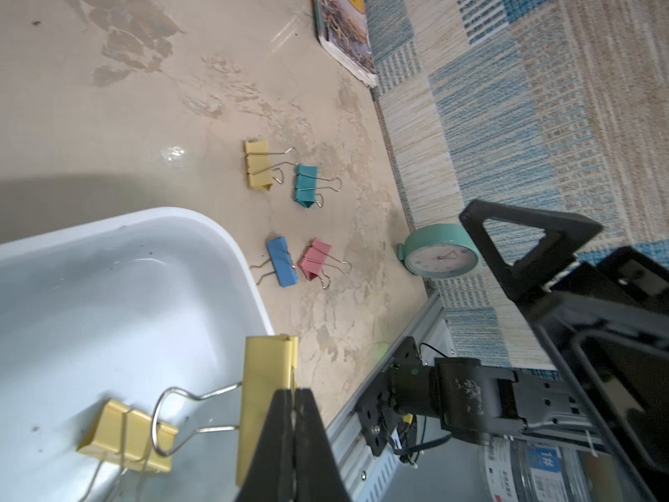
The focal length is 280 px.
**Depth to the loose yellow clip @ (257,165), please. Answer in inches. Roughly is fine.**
12 inches

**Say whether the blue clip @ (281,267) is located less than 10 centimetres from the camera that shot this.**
no

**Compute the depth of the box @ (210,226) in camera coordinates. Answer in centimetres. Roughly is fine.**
17 centimetres

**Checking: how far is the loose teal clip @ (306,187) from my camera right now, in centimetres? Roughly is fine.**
36 centimetres

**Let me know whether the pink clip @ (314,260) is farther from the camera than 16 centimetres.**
yes

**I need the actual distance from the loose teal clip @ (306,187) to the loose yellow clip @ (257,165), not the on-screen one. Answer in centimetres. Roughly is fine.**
8 centimetres

